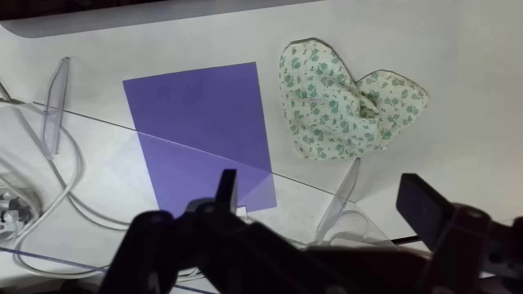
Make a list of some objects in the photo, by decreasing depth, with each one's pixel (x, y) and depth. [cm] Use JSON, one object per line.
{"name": "floral cloth", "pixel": [327, 114], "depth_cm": 61.0}
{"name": "purple paper sheet", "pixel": [217, 112], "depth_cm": 60.8}

